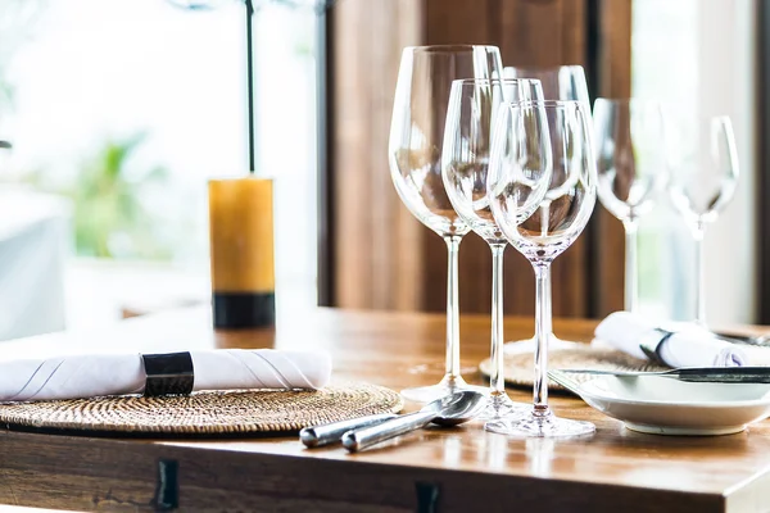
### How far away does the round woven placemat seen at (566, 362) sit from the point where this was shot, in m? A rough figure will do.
Looks like 1.5 m.

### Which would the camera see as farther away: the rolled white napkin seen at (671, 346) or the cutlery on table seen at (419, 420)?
The rolled white napkin is the farther one.

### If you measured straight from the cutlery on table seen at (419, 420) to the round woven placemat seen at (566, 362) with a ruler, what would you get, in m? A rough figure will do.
About 0.3 m.

